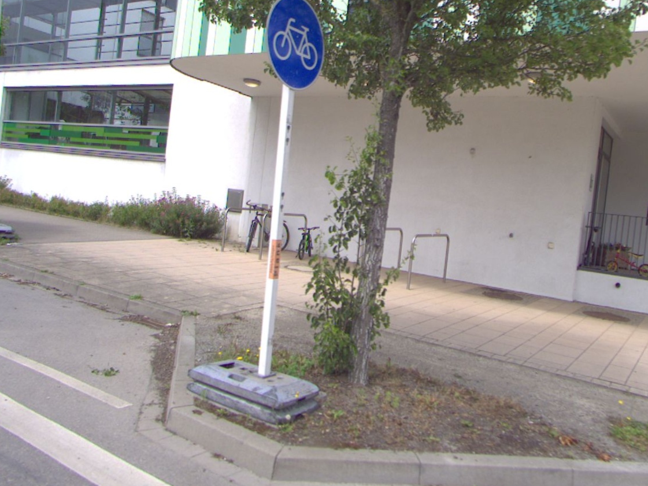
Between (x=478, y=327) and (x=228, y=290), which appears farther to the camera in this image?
(x=228, y=290)

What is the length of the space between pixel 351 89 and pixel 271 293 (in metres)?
4.12

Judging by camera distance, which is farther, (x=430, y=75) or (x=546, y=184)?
(x=546, y=184)

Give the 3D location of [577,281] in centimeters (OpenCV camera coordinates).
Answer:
(457, 67, 1000)

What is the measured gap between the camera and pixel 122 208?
14996 millimetres

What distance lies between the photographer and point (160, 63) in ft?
54.4

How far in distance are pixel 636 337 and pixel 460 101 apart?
5.66 m

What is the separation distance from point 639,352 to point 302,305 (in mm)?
4214

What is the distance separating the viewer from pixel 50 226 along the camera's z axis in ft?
44.9

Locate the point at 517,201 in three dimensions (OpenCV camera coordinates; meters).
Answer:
(3.68, -0.75, 10.56)

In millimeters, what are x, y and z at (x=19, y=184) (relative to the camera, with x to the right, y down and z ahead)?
(-10651, -2003, 20794)

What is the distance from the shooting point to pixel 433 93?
5.01 meters

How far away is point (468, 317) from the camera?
782 cm

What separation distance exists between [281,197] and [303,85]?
10087 mm

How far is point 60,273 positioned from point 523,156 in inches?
315

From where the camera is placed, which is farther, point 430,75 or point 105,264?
point 105,264

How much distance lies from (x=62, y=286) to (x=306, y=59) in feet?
18.0

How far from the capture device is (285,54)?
12.1ft

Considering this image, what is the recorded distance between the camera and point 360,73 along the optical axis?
4655mm

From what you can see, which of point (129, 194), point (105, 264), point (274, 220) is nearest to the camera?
point (105, 264)

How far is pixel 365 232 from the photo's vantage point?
169 inches

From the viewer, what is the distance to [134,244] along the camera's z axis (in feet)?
38.8

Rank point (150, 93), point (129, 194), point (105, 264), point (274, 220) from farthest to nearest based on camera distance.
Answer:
1. point (150, 93)
2. point (129, 194)
3. point (274, 220)
4. point (105, 264)
